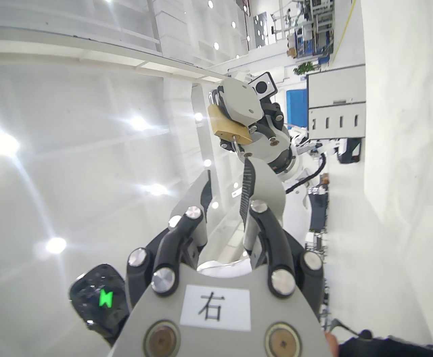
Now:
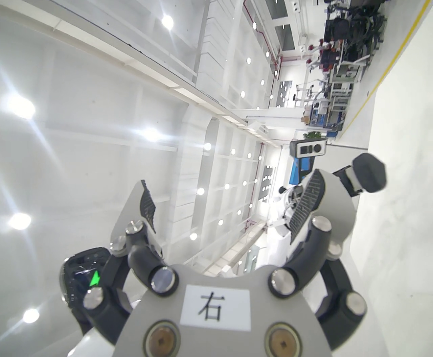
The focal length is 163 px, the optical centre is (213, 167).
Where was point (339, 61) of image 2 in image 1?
out of view
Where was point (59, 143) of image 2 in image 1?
[53, 165]
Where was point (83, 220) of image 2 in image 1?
[108, 225]
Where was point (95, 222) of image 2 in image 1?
[120, 223]
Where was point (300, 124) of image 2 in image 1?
[288, 59]
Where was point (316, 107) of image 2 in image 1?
[300, 34]
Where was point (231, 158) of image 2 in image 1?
hidden
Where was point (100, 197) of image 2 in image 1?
[114, 200]
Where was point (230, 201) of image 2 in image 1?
[238, 163]
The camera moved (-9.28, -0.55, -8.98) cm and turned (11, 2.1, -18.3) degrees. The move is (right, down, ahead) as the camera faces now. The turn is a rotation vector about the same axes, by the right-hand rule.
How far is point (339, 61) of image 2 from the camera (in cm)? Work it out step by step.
Match in image 1: out of view, so can't triangulate
Depth ≈ 326.5 cm
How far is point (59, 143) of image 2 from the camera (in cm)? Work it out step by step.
Match in image 1: (53, 165)
Lens distortion: too large to triangulate
Depth ≈ 256.5 cm
